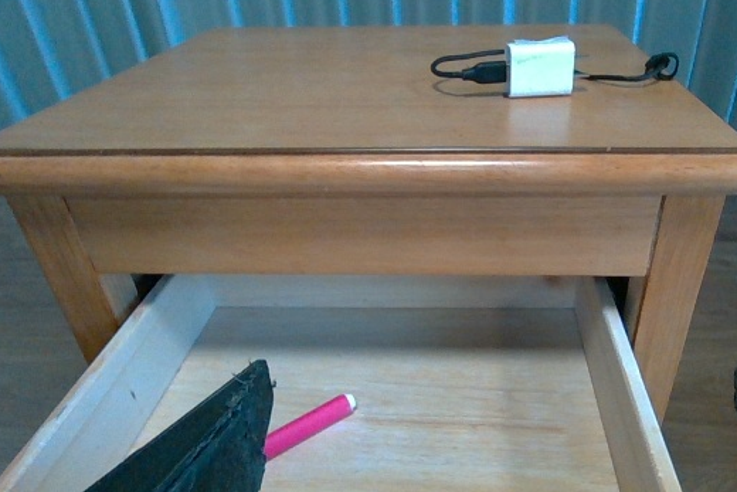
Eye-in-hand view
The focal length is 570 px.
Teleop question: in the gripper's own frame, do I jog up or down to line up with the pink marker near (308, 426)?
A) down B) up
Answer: A
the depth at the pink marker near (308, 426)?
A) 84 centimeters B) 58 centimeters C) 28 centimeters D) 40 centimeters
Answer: D
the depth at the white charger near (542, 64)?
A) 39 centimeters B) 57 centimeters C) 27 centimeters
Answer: A
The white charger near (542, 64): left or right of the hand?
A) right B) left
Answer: A
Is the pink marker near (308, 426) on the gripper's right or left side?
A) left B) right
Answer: A
